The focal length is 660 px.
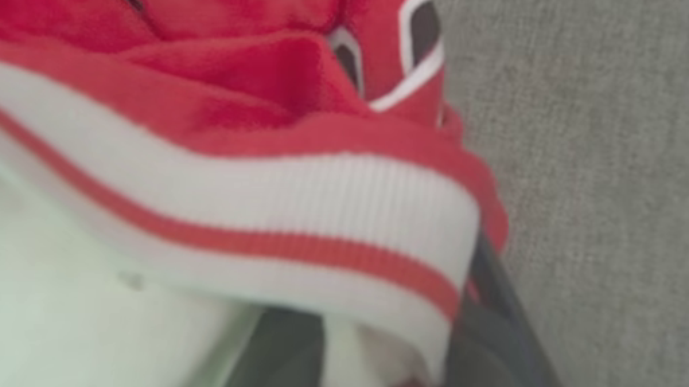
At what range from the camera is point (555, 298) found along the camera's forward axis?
0.343 feet

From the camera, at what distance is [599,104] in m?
0.113

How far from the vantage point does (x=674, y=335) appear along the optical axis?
10.2 cm

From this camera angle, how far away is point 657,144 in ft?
0.364
